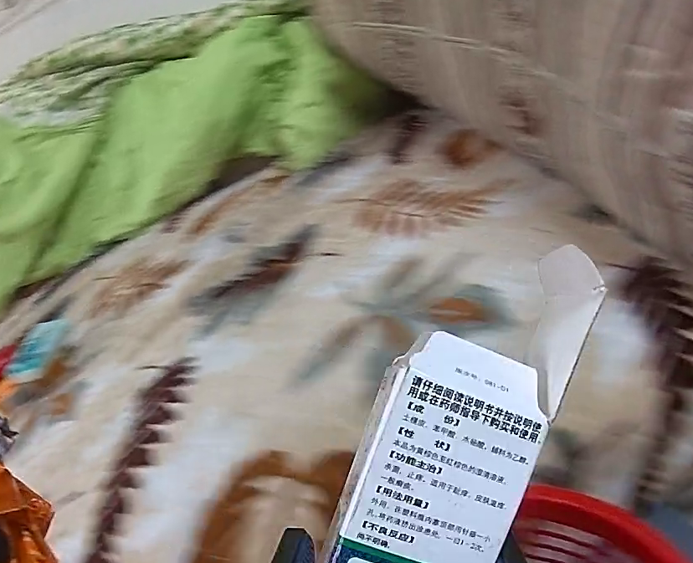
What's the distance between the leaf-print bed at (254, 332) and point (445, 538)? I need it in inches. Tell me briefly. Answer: About 13.3 inches.
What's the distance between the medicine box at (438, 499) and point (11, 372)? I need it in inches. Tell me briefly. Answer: About 19.9 inches.
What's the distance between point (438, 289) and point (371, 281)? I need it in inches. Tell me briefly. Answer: About 2.5 inches.
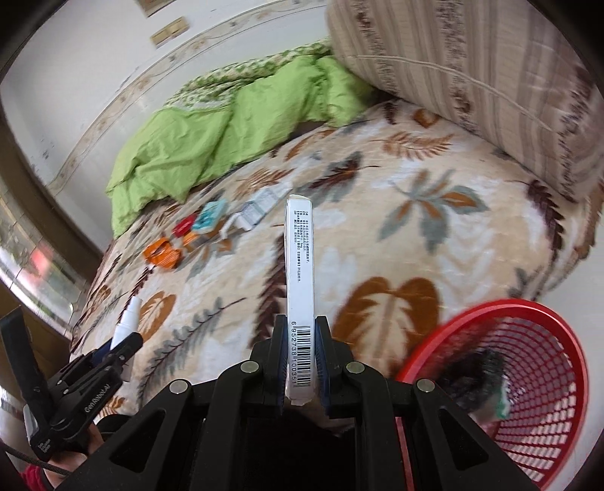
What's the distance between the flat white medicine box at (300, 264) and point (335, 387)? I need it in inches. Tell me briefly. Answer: About 2.3 inches.
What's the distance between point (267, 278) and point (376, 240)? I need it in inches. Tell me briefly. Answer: About 5.5 inches.
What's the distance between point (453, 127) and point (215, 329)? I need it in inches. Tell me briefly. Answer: About 23.2 inches.
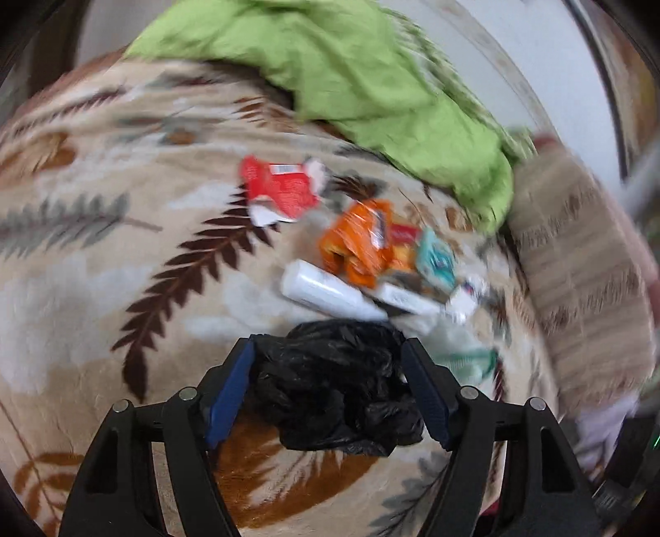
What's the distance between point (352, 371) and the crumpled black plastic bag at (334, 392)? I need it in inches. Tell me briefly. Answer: About 0.6 inches.
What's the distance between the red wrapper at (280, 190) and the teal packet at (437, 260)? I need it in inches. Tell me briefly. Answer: About 7.6 inches.
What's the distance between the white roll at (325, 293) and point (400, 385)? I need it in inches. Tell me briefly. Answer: About 3.3 inches.
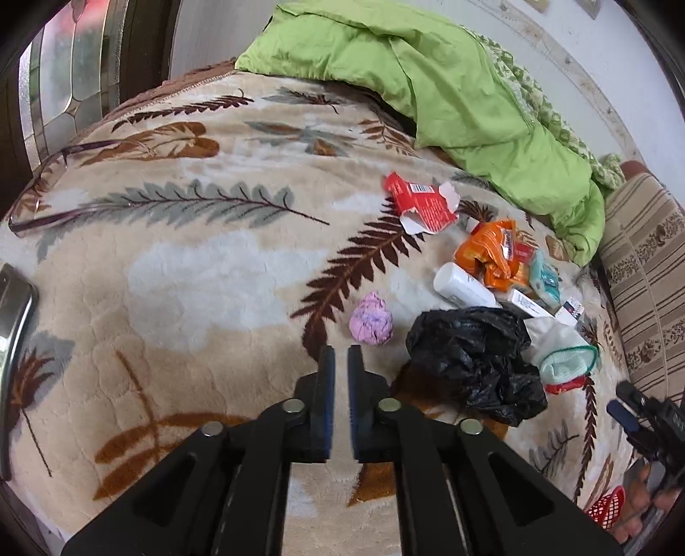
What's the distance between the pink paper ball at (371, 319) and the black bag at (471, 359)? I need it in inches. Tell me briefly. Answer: About 2.8 inches.
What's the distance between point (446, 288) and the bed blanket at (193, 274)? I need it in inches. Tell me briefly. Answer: About 7.6 inches.
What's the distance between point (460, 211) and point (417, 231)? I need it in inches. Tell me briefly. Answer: About 5.0 inches.
